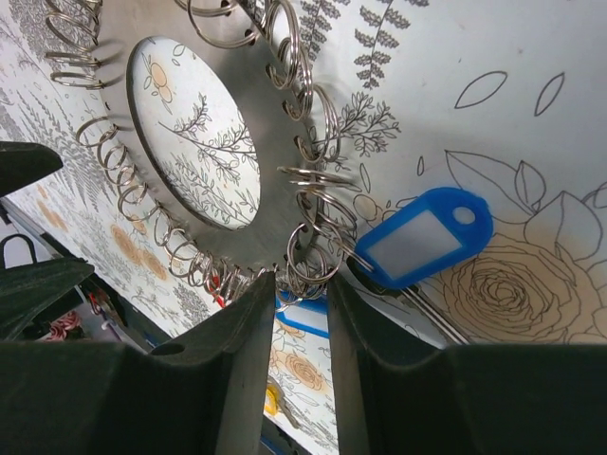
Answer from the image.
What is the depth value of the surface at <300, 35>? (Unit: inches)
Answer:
around 4.1 inches
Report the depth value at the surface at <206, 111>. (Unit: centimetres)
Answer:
around 14.8 centimetres
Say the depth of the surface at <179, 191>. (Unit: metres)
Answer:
around 0.198 metres
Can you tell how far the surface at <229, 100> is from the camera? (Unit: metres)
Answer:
around 0.136 metres
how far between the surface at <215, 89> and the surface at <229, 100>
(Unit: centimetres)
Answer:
around 0.7 centimetres
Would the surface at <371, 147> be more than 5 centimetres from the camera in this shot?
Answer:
yep
